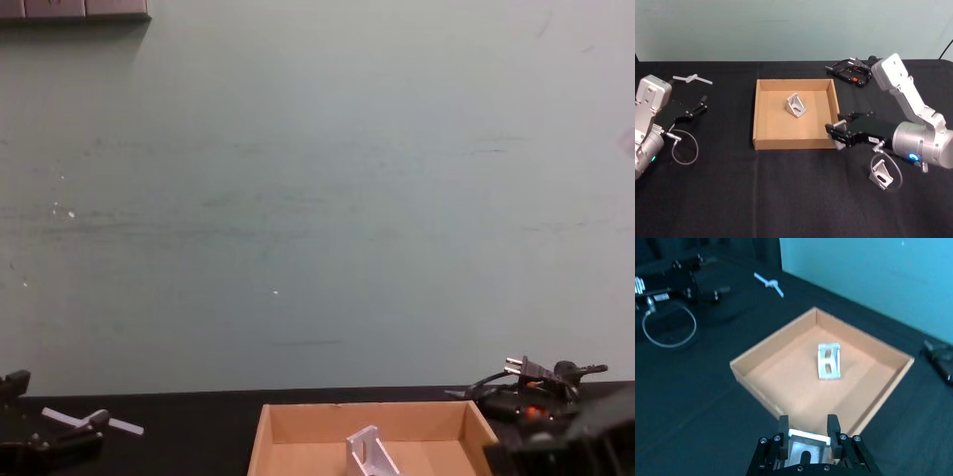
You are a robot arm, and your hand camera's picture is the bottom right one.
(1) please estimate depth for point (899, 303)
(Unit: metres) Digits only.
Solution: 0.709
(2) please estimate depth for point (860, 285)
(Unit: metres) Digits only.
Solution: 0.775
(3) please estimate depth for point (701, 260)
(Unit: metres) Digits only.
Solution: 0.374
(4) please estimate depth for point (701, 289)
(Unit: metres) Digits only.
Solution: 0.533
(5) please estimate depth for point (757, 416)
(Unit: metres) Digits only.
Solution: 0.291
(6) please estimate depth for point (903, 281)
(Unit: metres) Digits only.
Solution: 0.659
